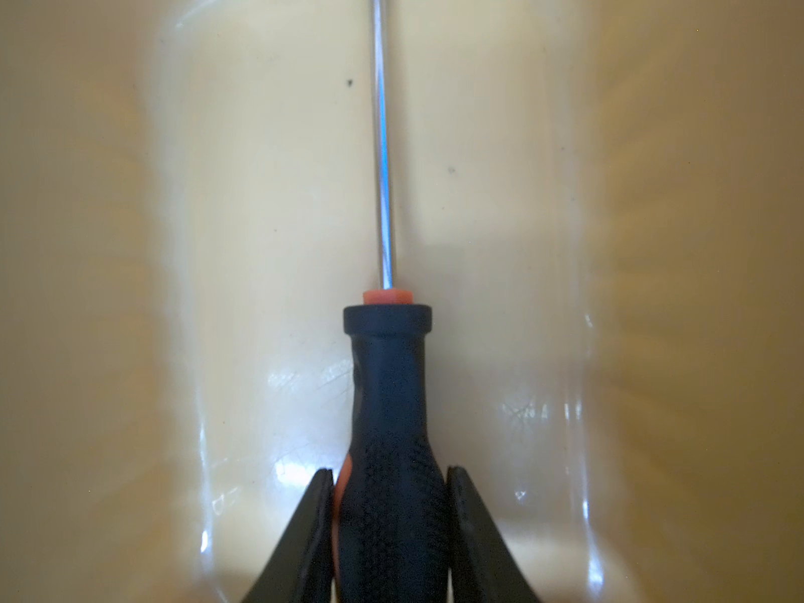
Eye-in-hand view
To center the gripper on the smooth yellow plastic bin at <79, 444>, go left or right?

The answer is left.

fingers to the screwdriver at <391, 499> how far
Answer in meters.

I estimate 0.015 meters.

